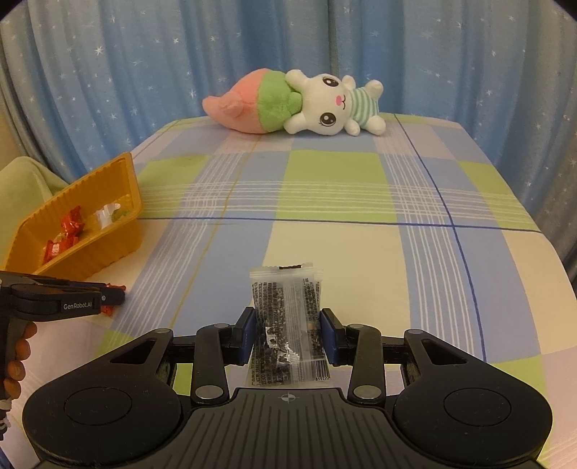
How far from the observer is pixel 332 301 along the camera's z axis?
0.787 feet

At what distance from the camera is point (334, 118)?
436 mm

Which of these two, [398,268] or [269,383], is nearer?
[269,383]

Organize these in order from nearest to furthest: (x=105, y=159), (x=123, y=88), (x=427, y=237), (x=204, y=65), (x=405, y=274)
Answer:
(x=405, y=274) < (x=427, y=237) < (x=204, y=65) < (x=123, y=88) < (x=105, y=159)

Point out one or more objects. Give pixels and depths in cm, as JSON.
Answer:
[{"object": "pink-and-green plush bunny", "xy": [299, 105], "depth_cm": 44.0}]

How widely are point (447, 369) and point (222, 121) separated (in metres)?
0.571

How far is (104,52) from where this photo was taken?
20.95 inches

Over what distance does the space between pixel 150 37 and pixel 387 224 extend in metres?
0.813

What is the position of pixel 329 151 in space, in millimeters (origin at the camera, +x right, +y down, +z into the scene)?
(70, -165, 428)

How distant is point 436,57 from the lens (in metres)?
0.454

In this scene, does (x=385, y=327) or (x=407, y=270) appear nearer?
(x=385, y=327)

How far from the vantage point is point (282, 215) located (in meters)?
0.327

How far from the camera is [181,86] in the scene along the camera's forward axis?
0.642m

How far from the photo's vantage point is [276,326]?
134mm

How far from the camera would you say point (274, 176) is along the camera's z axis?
0.389 m

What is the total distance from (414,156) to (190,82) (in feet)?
2.069

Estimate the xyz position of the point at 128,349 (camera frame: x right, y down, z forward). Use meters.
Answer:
(-0.052, 0.033, 0.073)

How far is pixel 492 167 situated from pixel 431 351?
1.548 feet
